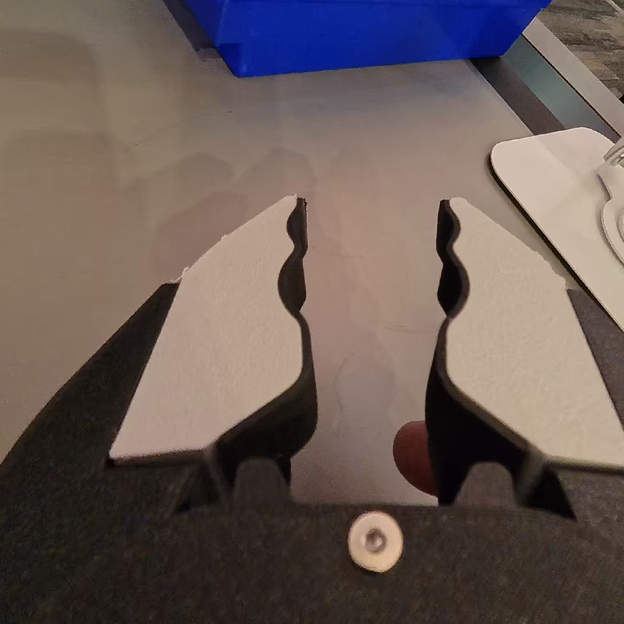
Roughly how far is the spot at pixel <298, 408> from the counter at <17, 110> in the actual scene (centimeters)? 19.7 centimetres
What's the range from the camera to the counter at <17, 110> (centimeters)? 19.3 centimetres
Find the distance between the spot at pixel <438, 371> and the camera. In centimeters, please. 7.4 centimetres
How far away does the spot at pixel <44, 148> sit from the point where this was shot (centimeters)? 18.9 centimetres
